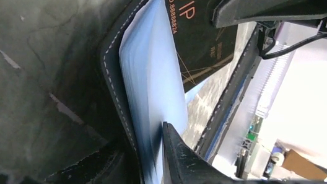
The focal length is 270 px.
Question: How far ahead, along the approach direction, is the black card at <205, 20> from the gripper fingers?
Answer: 5.0 centimeters

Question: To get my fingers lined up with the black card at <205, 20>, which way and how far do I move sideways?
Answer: right by 3.2 centimeters

